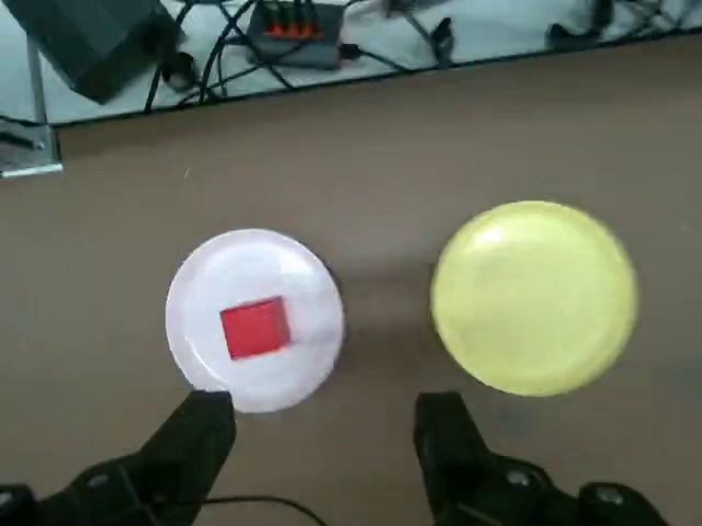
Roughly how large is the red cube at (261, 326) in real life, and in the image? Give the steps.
Actual span ≈ 5.7 cm
Edge pixels: (225, 335), (286, 321)
Span in the image = √((286 − 225)² + (335 − 321)²) = 63 px
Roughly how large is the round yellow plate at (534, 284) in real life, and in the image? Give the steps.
Actual span ≈ 18.8 cm
Edge pixels: (431, 298), (635, 298)
Span in the image = 635 − 431 = 204 px
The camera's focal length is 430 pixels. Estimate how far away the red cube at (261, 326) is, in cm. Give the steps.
Distance from the camera = focal length × actual span / span in the image = 430 × 5.7 / 63 = 38.9 cm
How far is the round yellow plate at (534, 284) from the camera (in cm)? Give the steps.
Distance from the camera = focal length × actual span / span in the image = 430 × 18.8 / 204 = 39.6 cm
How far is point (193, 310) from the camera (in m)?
0.432
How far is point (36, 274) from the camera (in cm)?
45.5
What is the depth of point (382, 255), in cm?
42.1
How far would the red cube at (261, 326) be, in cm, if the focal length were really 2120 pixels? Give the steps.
Distance from the camera = focal length × actual span / span in the image = 2120 × 5.7 / 63 = 191.8 cm
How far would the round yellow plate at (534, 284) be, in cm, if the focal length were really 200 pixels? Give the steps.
Distance from the camera = focal length × actual span / span in the image = 200 × 18.8 / 204 = 18.4 cm
